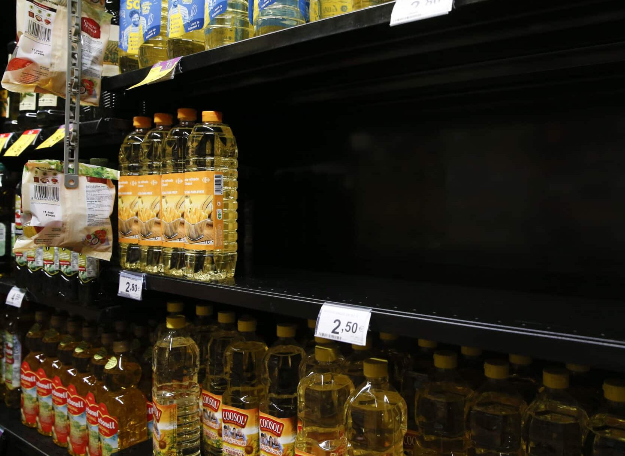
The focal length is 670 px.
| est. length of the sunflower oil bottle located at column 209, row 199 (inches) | 11 |
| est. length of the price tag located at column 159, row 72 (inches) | 4 |
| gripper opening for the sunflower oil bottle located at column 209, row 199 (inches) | 3 |
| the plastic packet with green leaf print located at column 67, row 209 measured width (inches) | 6 |
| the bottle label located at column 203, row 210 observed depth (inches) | 41 |
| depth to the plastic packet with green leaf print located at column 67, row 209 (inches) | 44 |
